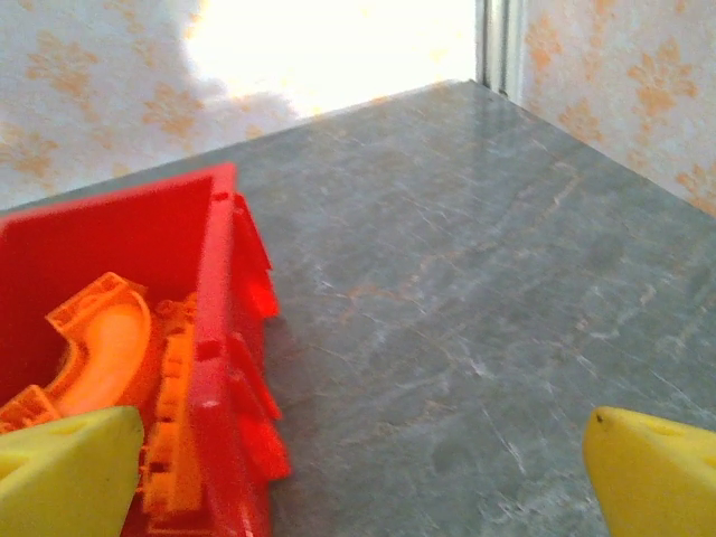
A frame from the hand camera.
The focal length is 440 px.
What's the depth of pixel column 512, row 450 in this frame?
16.7 cm
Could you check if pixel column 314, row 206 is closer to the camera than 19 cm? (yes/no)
No
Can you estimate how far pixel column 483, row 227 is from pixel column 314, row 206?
12.3 cm
